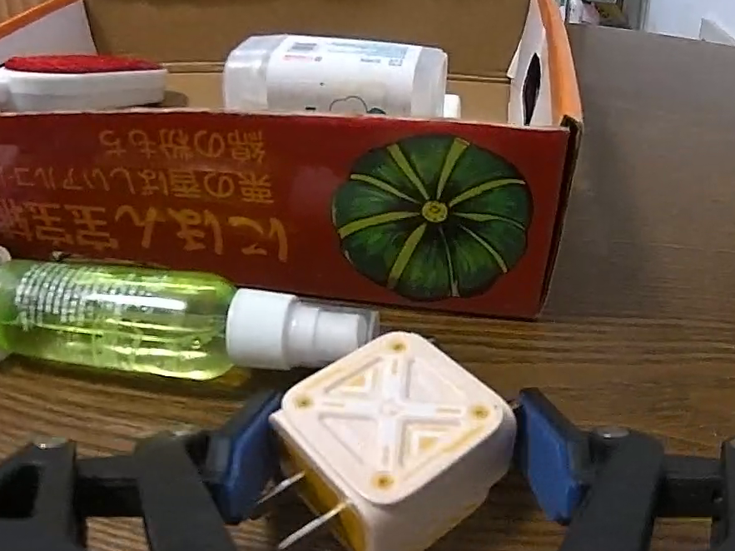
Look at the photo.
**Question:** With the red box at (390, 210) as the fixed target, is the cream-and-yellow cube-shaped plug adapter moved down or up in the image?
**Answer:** up

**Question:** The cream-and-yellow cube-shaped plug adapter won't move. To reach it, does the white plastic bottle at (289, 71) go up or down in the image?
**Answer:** down

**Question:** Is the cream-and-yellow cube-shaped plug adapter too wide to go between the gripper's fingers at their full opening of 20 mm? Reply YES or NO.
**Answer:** YES

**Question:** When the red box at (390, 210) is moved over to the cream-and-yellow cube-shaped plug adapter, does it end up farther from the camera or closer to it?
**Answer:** closer

